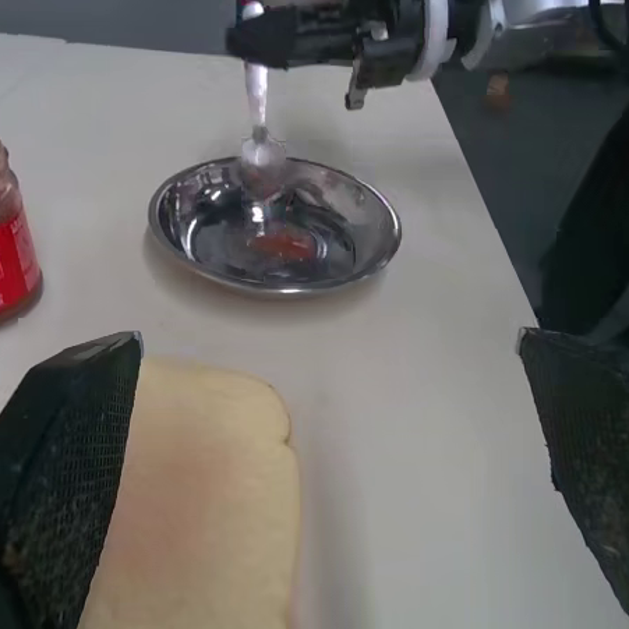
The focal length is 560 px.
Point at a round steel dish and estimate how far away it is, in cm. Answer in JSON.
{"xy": [328, 233], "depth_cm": 32.5}
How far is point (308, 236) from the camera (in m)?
0.323
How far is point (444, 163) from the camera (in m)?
0.422
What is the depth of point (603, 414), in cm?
7.4
